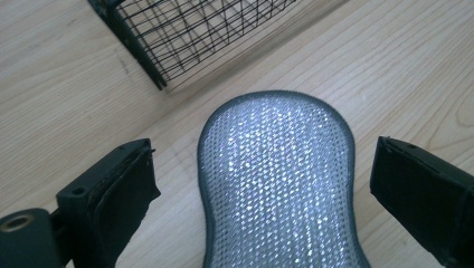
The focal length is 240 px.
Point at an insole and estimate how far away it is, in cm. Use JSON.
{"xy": [275, 150], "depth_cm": 15.5}
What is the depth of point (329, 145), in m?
0.153
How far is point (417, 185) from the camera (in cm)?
7.1
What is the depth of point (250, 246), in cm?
13.9
